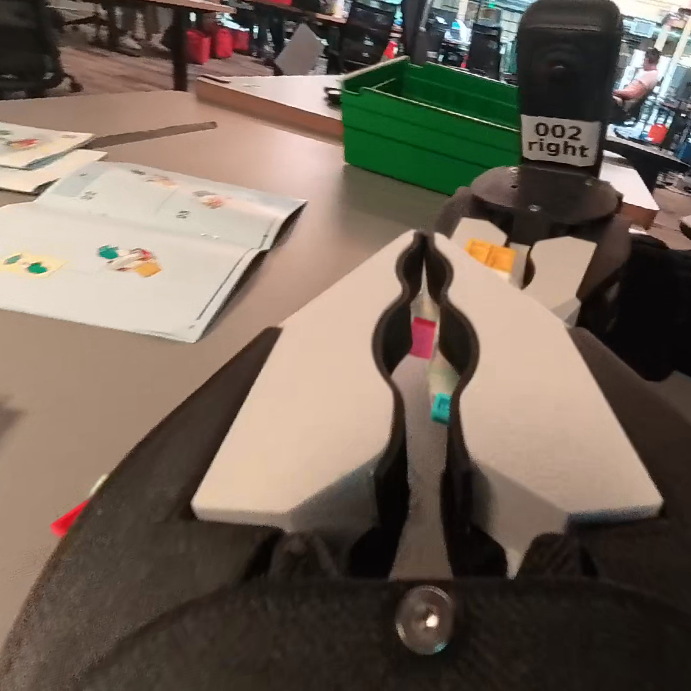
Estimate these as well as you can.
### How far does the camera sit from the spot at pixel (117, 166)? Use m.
0.446 m

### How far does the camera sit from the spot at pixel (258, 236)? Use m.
0.392 m

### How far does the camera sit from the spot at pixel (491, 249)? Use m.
0.188 m

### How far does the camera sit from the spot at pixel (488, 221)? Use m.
0.219 m

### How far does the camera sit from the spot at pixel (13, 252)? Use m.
0.331 m

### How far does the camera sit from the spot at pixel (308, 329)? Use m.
0.099 m

